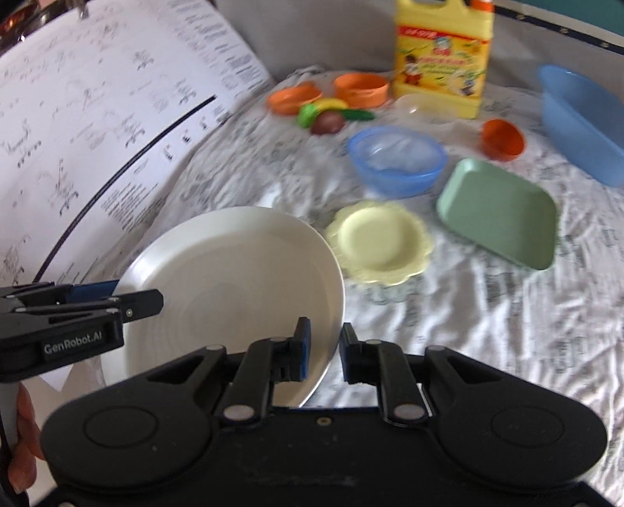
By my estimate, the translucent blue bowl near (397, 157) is 34.5 centimetres from the camera.
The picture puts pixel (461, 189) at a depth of 30.8 centimetres.
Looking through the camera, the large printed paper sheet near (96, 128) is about 32.7 centimetres away.
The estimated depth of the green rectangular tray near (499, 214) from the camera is 28.0 centimetres.
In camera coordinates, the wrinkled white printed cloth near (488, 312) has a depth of 21.6 centimetres.
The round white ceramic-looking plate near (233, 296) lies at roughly 18.6 centimetres from the camera.
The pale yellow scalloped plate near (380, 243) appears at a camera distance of 27.2 centimetres.
